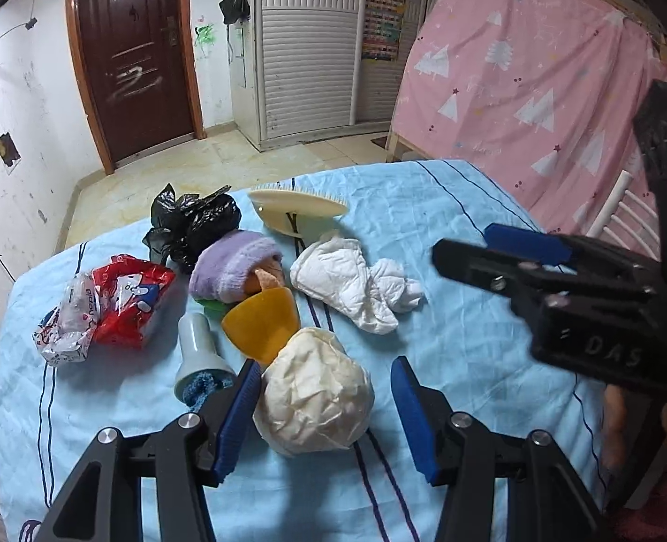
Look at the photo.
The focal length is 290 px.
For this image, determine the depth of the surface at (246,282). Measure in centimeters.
14.8 cm
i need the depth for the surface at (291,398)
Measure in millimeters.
101 mm
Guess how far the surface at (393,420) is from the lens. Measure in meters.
0.135 m
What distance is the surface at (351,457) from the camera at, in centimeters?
12.1 cm
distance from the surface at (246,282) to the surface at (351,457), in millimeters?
105 mm
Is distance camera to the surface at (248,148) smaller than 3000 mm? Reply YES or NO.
YES
